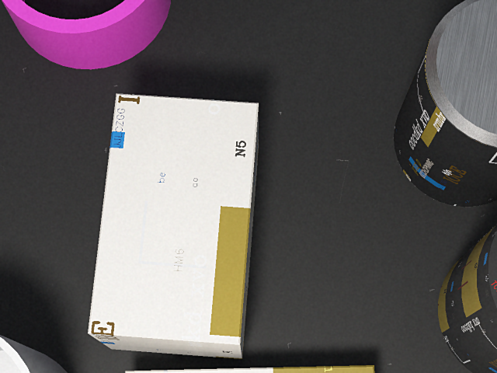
Could you work out the distance between the box at pixel (176, 227) and the spot at (245, 108) (meters)? Just the number. 0.065
In this picture, how far from the camera is the box at pixel (176, 227) (meters)? Just the number. 0.435
Depth reading at the spot at (237, 166) (meters)? Just the number. 0.443
What distance is the spot at (187, 102) from the camera at (meters)? Just the number. 0.451
Taking depth into account, what's the distance between the spot at (154, 307) and the spot at (237, 166) (meters)? Just the number. 0.075
In terms of distance to the camera, which is greater: the spot at (209, 260) or the spot at (78, 280)? spot at (78, 280)
